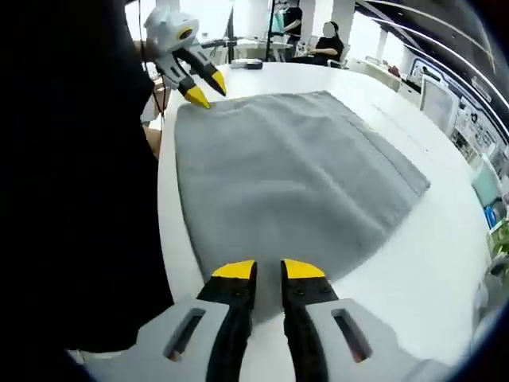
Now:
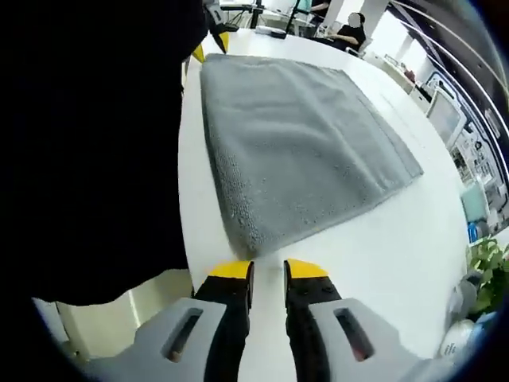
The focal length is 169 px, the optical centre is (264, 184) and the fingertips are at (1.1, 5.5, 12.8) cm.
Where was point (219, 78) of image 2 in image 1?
[191, 135]
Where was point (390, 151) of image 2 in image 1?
[391, 174]
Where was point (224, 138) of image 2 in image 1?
[199, 213]
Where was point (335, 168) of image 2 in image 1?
[326, 223]
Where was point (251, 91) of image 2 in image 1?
[226, 144]
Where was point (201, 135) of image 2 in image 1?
[177, 209]
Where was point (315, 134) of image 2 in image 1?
[301, 187]
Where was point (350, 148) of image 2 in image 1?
[342, 192]
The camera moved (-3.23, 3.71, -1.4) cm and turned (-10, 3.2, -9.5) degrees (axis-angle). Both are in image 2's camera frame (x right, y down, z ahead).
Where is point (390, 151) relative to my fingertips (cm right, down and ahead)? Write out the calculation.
Match in image 1: (391, 174)
Lens distortion: too large to triangulate
Depth ≈ 23.3 cm
Right of the camera ≈ 22.5 cm
Down from the camera ≈ -5.9 cm
Offset = (right, down, depth) - fingertips = (22.5, -5.9, 23.3) - (1.1, 5.5, 12.8) = (21.4, -11.4, 10.5) cm
If I closed now, would that point be between the fingertips? no
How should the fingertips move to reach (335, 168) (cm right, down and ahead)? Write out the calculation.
Match in image 1: (326, 223)
Lens distortion: too large to triangulate
Depth ≈ 17.7 cm
Right of the camera ≈ 8.0 cm
Down from the camera ≈ -1.9 cm
Offset = (right, down, depth) - fingertips = (8.0, -1.9, 17.7) - (1.1, 5.5, 12.8) = (6.9, -7.4, 4.9) cm
If I closed now, would that point be between the fingertips? no
